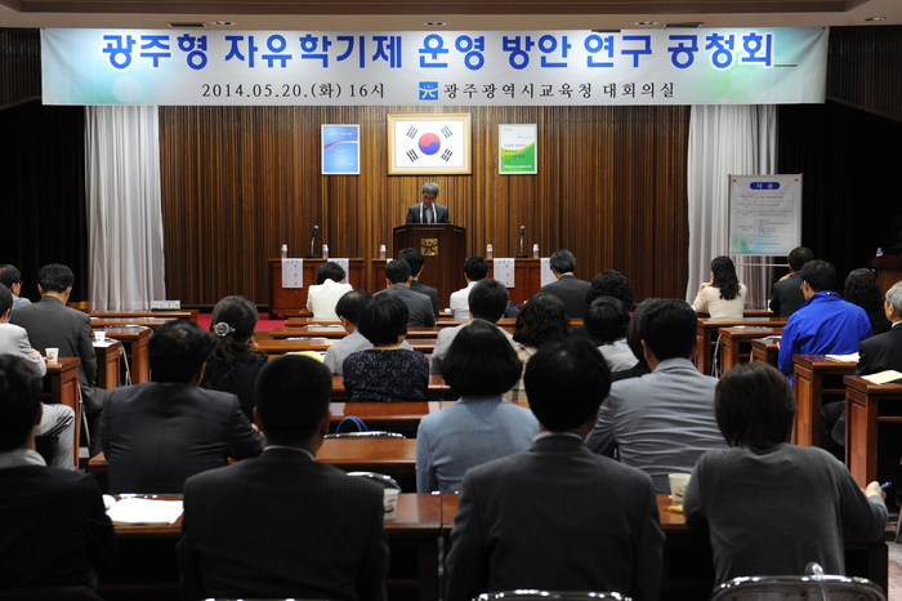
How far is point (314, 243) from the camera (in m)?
17.93
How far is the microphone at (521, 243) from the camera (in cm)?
1800.0
